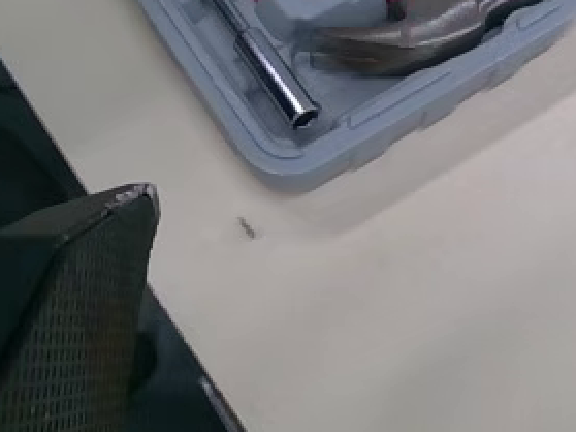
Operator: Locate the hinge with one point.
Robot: I don't see any hinge in this image.
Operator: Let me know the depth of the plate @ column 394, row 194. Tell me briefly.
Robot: I can't see the plate here.
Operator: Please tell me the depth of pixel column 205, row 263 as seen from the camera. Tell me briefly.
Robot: Looks like 239 mm.
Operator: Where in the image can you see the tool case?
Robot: column 403, row 122
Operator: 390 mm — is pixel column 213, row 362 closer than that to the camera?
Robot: Yes.
